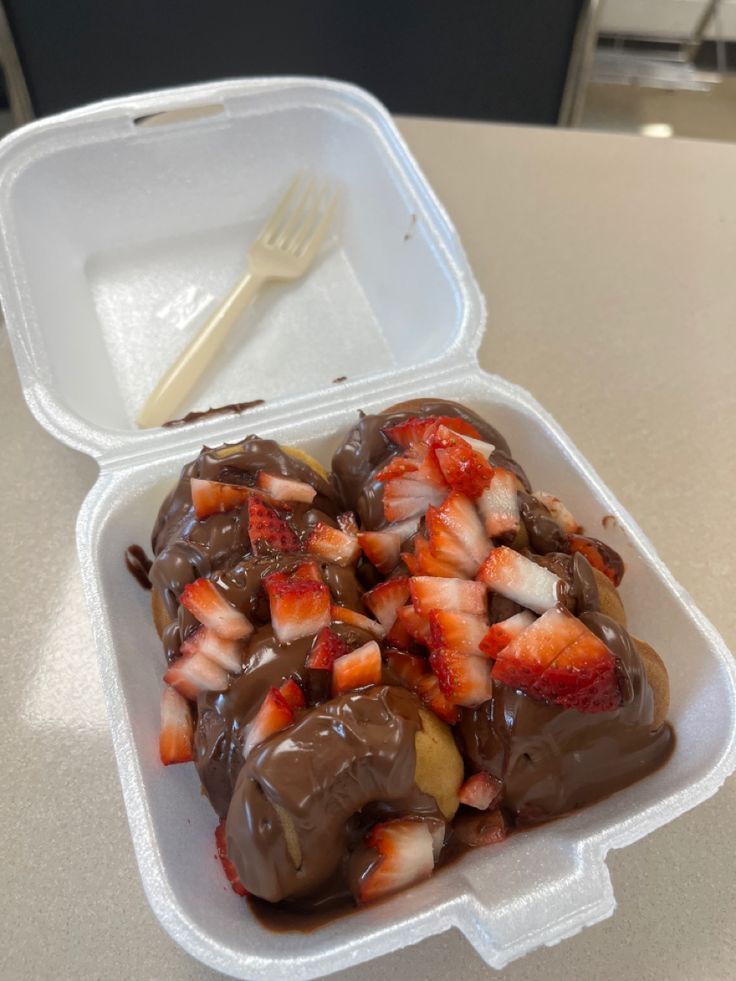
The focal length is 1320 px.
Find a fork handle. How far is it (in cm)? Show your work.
Pixel: (196, 356)
Opposite edges: (142, 428), (256, 276)
Span in pixels = √((256 - 142)² + (428 - 276)²) = 190 px
Actual span ≈ 8.3 cm
Distance from the camera = focal length × actual span / span in pixels = 1320 × 8.3 / 190 = 57.7 cm
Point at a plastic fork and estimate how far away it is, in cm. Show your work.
Pixel: (263, 267)
Opposite edges: (143, 427), (329, 185)
Span in pixels = √((329 - 143)² + (427 - 185)²) = 305 px
Actual span ≈ 14.3 cm
Distance from the camera = focal length × actual span / span in pixels = 1320 × 14.3 / 305 = 61.9 cm
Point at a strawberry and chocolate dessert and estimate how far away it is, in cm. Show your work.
Pixel: (390, 655)
Opposite edges: (154, 599), (670, 727)
Span in pixels = √((670 - 154)² + (727 - 599)²) = 532 px
Actual span ≈ 16.3 cm
Distance from the camera = focal length × actual span / span in pixels = 1320 × 16.3 / 532 = 40.4 cm
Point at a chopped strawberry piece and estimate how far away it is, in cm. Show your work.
Pixel: (396, 858)
Opposite edges: (363, 902), (423, 821)
Span in pixels = √((423 - 363)² + (902 - 821)²) = 101 px
Actual span ≈ 3.0 cm
Distance from the camera = focal length × actual span / span in pixels = 1320 × 3.0 / 101 = 39.2 cm
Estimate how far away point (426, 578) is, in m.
0.408
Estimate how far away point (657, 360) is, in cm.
59.9
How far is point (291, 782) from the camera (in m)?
0.369
